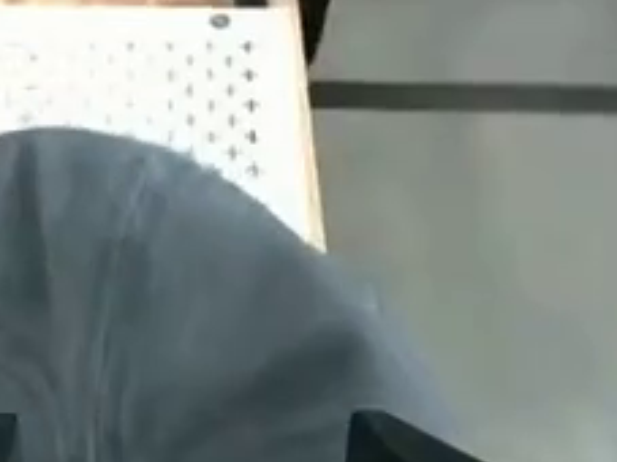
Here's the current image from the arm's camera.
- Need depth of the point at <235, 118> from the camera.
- 0.357 meters.
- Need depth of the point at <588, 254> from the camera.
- 1.631 meters.
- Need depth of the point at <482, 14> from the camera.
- 1.953 meters.
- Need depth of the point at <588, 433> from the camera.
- 1.429 meters.
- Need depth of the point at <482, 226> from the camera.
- 1.624 meters.
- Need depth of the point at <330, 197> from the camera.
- 1.600 meters.
